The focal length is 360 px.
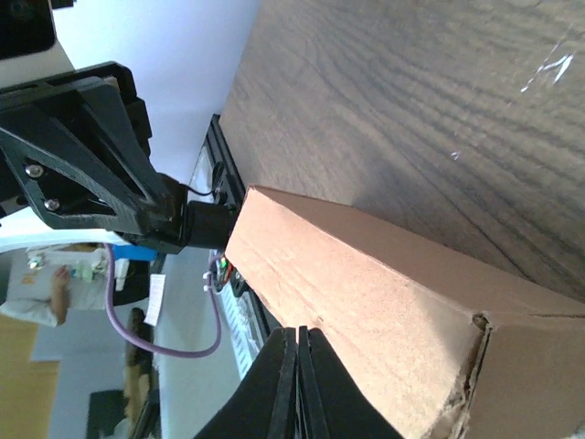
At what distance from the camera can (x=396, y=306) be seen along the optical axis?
4.51 inches

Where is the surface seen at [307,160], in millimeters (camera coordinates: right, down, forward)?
(17, -60, 363)

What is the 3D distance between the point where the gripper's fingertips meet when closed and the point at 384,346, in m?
0.04

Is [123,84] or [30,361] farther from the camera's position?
[30,361]

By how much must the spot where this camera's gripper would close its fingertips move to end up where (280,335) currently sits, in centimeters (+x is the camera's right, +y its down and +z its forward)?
(-0.4, -0.6, -0.9)

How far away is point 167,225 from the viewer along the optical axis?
41.2cm

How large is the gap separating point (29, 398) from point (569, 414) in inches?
144.97

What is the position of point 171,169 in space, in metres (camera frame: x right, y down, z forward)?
(-0.256, -0.107, 0.763)

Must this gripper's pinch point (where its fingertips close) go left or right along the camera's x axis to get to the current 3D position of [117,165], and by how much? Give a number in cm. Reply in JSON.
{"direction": "left", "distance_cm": 8.6}

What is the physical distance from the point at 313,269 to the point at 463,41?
0.18 metres

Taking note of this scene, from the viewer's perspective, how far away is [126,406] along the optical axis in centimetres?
304.6

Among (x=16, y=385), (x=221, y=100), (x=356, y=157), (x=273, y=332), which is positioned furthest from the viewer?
(x=16, y=385)

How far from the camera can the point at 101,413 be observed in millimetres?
2920

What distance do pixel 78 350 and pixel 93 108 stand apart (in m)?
3.73

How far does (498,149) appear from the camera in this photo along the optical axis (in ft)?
0.62

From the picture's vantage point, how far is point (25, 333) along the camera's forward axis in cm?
306.6

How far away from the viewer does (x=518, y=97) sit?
0.605ft

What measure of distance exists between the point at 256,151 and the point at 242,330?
23.3 cm

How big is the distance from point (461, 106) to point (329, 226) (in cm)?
12.0

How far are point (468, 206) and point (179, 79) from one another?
595mm

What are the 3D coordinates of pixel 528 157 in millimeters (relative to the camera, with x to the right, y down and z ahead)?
(119, -31, 176)

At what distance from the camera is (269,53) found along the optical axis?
1.630 ft

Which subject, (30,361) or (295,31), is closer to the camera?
(295,31)

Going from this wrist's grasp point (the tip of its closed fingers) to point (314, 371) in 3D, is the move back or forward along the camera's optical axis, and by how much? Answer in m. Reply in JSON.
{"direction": "back", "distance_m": 0.026}

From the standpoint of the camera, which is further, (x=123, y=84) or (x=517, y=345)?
(x=123, y=84)

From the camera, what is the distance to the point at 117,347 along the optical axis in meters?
3.36

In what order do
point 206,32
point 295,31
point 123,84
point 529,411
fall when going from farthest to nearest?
point 206,32 > point 295,31 > point 123,84 > point 529,411
